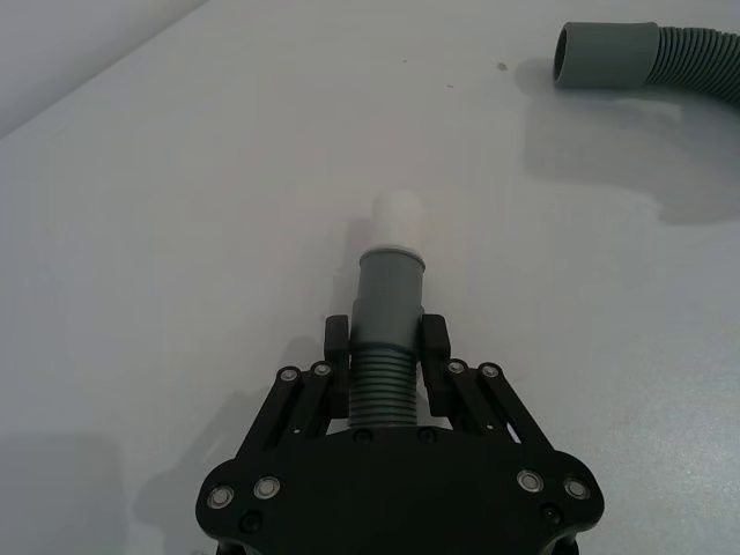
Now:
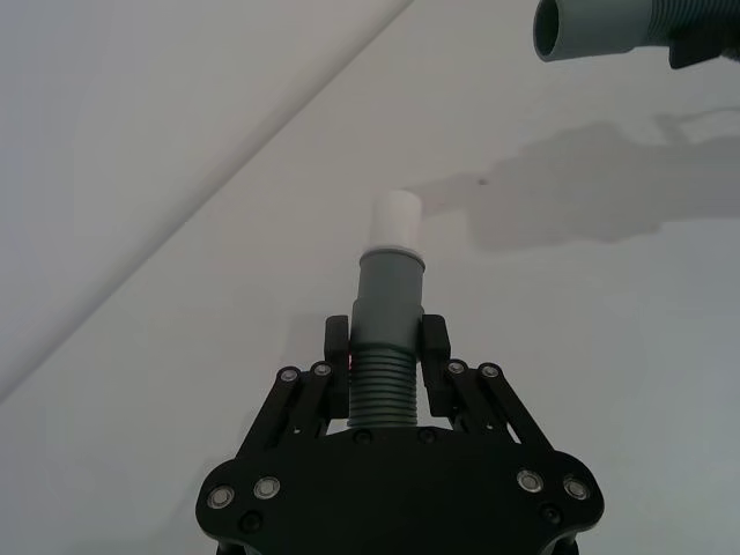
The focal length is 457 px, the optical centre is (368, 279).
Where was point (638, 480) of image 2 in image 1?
[666, 442]
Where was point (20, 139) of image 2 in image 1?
out of view
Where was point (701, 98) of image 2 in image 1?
out of view
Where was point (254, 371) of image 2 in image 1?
[184, 255]
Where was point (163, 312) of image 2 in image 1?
[73, 170]
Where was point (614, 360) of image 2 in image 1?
[649, 294]
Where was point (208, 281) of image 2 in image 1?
[139, 140]
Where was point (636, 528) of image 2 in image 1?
[658, 501]
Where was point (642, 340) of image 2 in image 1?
[685, 276]
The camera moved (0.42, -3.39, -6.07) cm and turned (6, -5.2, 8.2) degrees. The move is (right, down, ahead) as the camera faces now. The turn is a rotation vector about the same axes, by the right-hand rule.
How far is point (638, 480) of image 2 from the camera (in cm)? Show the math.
Same point in image 1: (666, 442)
Lens distortion: small
With the camera's turn undone = (666, 442) rotated by (-6, 5.2, -8.2) degrees = (770, 459)
Parallax in x = 770 - 638 = 132 px
Pixels from centre = 770 - 368 = 402 px
Depth = (focal length * move right - pixels from centre * move ahead) / parallax = (457 * 0.42 - 402 * (-6.07)) / 132 = (191.94 - (-2440.14)) / 132 = 2632.08 / 132 = 19.9 cm
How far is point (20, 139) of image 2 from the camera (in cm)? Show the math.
Same point in image 1: out of view, so can't triangulate
Depth ~ 25.6 cm
